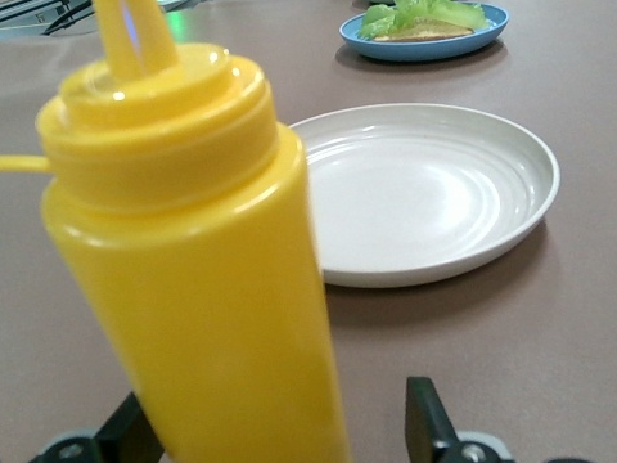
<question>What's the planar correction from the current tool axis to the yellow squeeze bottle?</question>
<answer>1.1 cm left; 7.0 cm up.</answer>
